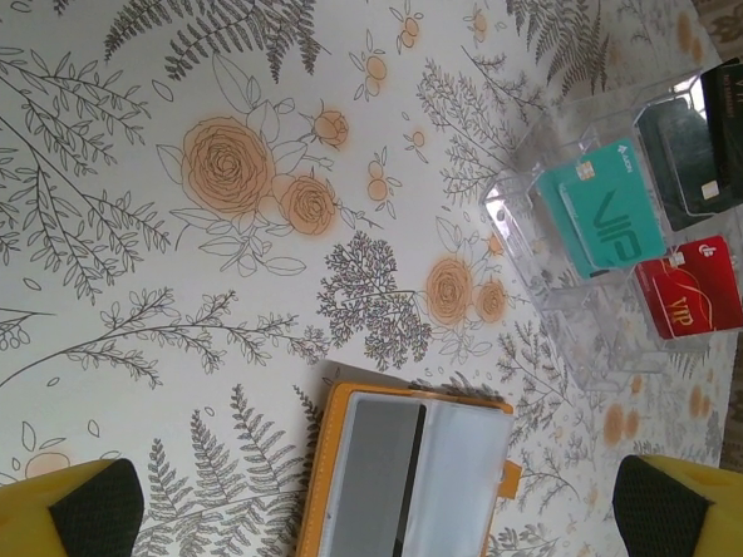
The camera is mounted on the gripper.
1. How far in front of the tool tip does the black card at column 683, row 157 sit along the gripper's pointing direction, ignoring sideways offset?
Roughly 23.4 cm
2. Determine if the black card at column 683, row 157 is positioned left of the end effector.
No
